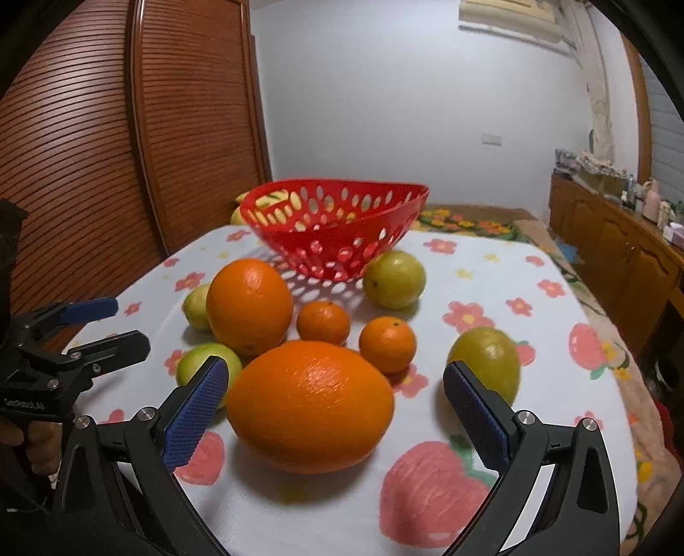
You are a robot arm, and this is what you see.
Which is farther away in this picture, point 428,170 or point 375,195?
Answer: point 428,170
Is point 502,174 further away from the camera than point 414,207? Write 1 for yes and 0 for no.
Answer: 1
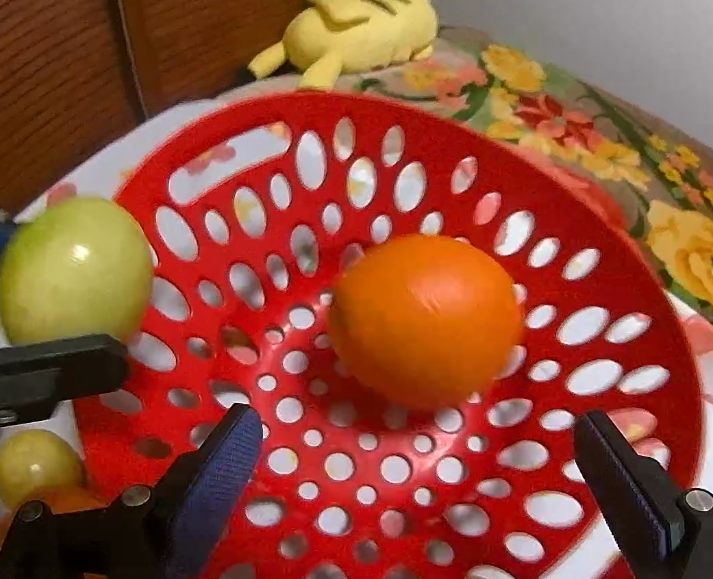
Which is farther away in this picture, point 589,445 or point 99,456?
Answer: point 99,456
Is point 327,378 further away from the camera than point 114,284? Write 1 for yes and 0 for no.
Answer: 1
